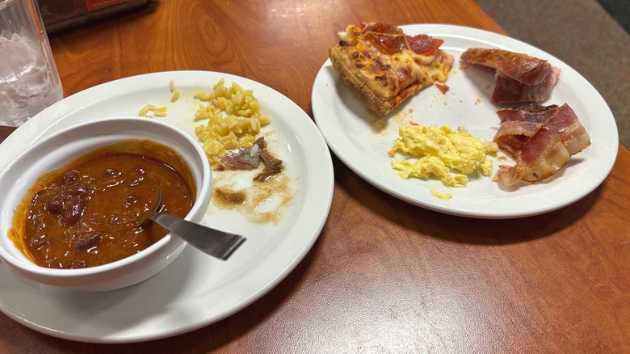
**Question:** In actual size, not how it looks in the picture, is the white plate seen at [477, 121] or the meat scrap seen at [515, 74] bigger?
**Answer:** The white plate.

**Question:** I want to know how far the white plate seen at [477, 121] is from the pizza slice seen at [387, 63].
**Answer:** 99mm.

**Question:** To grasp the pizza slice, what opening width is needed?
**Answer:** 84mm.

